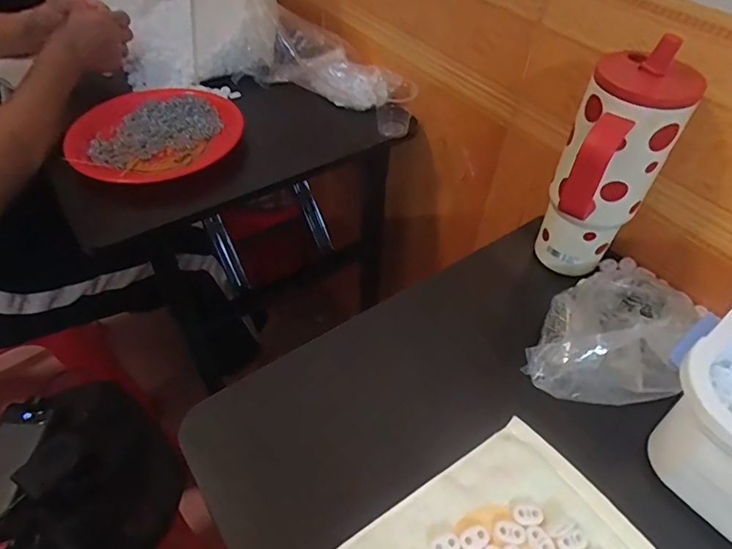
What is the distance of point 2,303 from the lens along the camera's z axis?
0.77 meters

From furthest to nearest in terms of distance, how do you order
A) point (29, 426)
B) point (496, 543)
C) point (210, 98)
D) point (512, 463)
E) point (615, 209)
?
point (210, 98) > point (29, 426) > point (615, 209) > point (512, 463) > point (496, 543)

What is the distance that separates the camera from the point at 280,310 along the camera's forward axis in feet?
2.99

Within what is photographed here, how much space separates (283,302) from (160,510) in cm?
39.1

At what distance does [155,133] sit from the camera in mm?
740

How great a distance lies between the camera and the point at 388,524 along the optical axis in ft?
1.19

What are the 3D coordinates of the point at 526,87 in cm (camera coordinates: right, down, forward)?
(18.9, -22.1, 57.8)

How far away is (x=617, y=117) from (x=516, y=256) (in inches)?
7.68

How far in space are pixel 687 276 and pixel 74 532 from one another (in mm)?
774

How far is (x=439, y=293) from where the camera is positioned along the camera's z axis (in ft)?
1.76

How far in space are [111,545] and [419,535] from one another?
445 millimetres

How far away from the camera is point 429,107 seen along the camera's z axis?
72.4 centimetres

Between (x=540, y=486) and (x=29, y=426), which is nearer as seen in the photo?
(x=540, y=486)

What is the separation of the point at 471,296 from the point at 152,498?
0.48 meters

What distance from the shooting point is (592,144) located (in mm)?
393

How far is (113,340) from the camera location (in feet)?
3.33

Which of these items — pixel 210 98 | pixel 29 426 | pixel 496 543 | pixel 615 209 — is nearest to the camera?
pixel 496 543

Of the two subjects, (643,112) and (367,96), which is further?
(367,96)

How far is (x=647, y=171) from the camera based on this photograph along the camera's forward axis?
433 millimetres

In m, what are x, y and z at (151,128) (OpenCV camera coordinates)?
(-0.328, -0.222, 0.747)

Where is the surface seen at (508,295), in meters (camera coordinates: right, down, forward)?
(0.164, 0.024, 0.560)

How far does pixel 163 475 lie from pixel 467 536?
44.9 cm

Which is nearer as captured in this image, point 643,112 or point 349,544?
point 349,544
